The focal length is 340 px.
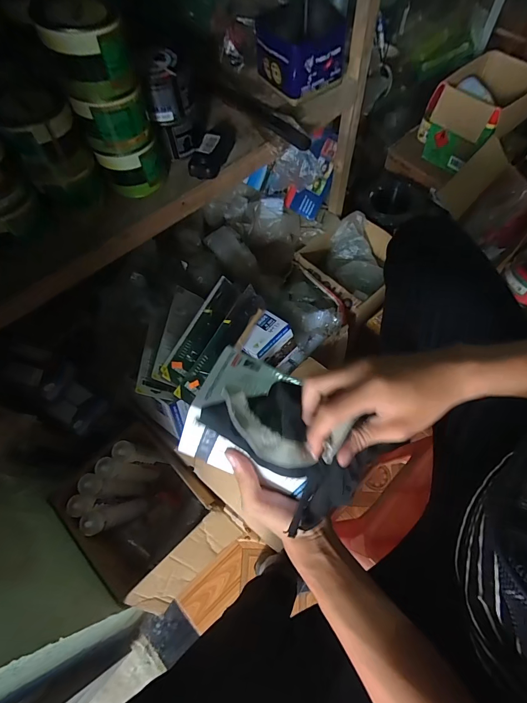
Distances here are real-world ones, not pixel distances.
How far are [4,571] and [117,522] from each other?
311mm

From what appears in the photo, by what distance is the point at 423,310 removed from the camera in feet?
1.859

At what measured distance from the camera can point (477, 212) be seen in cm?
108.3

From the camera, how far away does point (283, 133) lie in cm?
70.3

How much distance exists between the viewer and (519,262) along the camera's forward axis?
3.381ft

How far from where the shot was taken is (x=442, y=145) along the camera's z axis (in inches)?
43.75

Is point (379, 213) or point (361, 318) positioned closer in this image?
point (361, 318)

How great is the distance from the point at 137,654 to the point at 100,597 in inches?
13.56

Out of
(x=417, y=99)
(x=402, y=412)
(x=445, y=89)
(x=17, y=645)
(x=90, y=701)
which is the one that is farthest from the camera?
(x=417, y=99)

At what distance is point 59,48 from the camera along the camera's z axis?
1.579ft

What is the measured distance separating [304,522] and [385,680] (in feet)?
0.447

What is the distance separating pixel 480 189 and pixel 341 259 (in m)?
0.441

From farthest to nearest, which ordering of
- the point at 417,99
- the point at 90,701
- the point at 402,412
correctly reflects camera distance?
the point at 417,99
the point at 90,701
the point at 402,412

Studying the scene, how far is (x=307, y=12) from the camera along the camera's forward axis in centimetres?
78.5

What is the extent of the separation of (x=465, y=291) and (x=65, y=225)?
2.115 ft

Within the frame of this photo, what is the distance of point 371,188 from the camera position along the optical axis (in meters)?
1.171

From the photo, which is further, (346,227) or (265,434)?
(346,227)

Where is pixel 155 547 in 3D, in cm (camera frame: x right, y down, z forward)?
(-25.1, 46.3, 76.3)

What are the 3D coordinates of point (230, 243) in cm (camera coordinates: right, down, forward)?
(-8.3, -27.7, 96.9)

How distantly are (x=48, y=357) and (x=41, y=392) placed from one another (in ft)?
0.232

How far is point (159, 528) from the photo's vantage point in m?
0.808

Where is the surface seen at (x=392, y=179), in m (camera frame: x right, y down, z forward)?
(0.435, -0.556, 1.202)

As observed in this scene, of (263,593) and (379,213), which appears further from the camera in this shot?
(379,213)
